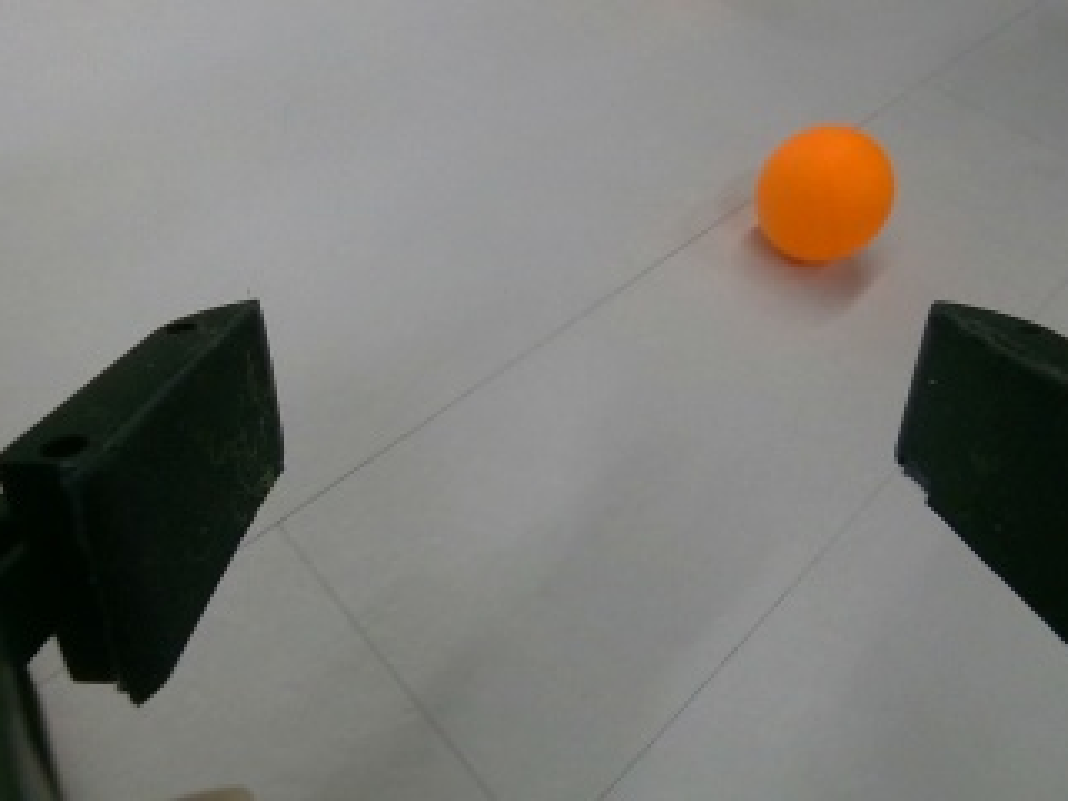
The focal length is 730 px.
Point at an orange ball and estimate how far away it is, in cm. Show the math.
Position in the image: (826, 188)
Opposite edges: (755, 195), (892, 195)
Apparent size = 892 − 755 = 137 px
Real size ≈ 3.8 cm
Depth = focal length × real size ÷ apparent size = 730 × 3.8 ÷ 137 = 20.2 cm
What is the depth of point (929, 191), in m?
0.259
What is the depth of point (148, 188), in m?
0.236
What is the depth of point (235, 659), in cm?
15.1
